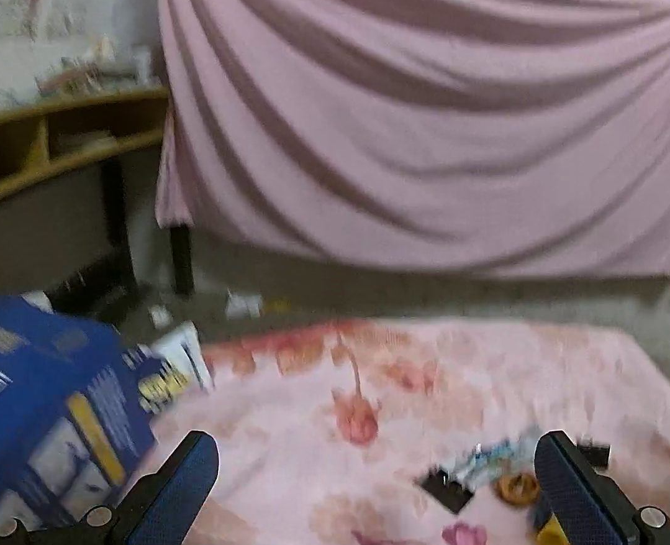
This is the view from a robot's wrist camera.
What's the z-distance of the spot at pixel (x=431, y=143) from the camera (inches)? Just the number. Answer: 36.5
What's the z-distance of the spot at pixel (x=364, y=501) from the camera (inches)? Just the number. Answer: 6.0
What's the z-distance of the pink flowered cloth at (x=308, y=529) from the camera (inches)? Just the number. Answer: 5.3
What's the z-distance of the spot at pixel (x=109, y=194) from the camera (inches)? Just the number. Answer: 46.0
